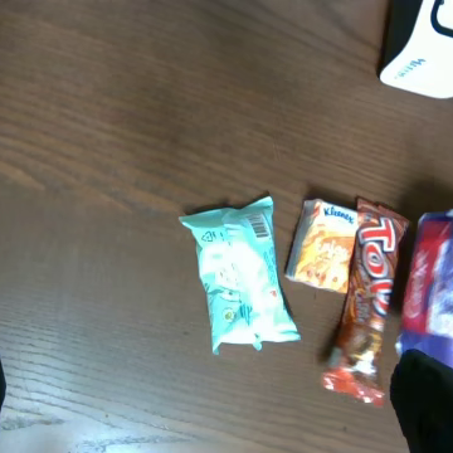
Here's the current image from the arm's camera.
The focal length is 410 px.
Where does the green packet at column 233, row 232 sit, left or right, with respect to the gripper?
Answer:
right
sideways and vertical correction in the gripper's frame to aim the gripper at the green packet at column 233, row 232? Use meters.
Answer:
right: 0.031 / down: 0.081
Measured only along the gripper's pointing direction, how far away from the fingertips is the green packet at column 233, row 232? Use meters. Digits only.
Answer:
0.232
